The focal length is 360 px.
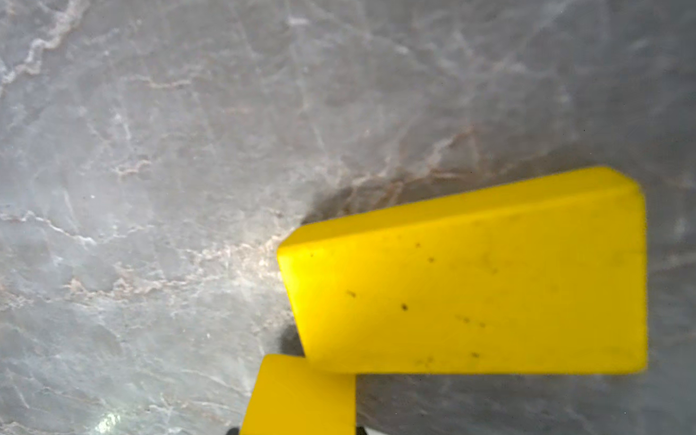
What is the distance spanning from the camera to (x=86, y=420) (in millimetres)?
140

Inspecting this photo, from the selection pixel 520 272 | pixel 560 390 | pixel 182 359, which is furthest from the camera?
pixel 182 359

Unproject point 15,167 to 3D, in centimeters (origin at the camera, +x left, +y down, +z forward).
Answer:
(11.2, -1.6, 10.5)

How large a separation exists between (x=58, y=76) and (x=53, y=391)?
0.441 ft

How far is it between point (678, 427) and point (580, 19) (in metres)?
0.077

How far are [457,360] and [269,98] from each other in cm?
6.4

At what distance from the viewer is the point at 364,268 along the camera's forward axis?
70mm

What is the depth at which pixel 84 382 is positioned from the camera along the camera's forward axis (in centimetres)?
13.1

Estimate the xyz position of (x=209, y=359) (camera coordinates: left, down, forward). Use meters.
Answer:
(0.045, 0.043, 0.108)

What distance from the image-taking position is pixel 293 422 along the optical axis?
0.256 feet

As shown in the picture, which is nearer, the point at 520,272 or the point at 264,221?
the point at 520,272

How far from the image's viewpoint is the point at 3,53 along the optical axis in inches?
3.65

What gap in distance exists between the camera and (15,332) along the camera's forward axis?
134 millimetres

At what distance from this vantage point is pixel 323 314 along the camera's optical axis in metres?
0.075

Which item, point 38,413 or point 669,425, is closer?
point 669,425

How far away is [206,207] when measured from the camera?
9.1 centimetres

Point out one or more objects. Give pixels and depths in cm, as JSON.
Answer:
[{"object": "large yellow block", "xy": [468, 279], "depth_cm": 6.7}, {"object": "small yellow block", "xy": [300, 396], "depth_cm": 8.3}]

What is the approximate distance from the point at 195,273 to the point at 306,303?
0.043 meters
